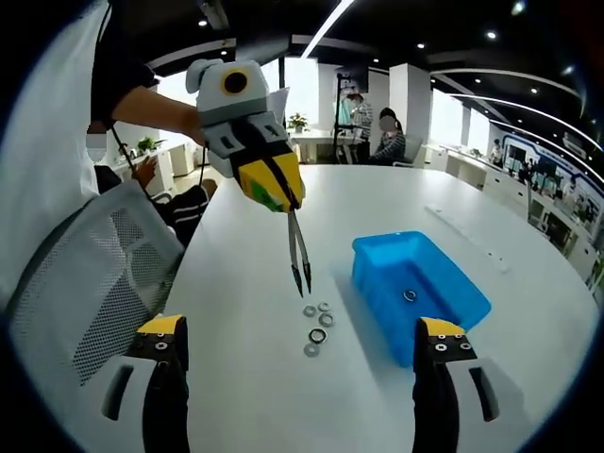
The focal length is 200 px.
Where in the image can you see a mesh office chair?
[104, 275]

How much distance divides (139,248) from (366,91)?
1997mm

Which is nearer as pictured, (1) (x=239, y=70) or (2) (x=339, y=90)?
(1) (x=239, y=70)

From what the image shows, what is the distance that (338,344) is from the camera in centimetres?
17.7

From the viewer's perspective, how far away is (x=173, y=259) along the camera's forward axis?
0.284 metres

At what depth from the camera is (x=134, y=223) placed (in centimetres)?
22.6

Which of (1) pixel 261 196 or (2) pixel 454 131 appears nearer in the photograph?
(1) pixel 261 196

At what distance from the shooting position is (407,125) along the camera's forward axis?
3.302 meters

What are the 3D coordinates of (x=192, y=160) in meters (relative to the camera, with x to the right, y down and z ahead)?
(-2.450, -1.537, 3.713)

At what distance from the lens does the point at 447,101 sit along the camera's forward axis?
3.379 meters

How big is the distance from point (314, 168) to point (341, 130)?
1670 millimetres

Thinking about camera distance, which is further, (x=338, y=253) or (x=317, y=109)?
(x=317, y=109)

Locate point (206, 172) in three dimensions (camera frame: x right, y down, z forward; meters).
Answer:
(-1.942, -1.169, 3.537)

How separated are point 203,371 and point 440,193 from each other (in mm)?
778

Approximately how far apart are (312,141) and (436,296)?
228.1cm

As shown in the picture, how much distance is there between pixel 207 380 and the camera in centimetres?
13.2

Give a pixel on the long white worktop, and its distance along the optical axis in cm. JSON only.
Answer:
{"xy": [275, 396], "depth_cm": 12.8}

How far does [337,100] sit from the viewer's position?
5.448 feet

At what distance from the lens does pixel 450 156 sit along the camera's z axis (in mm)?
2258
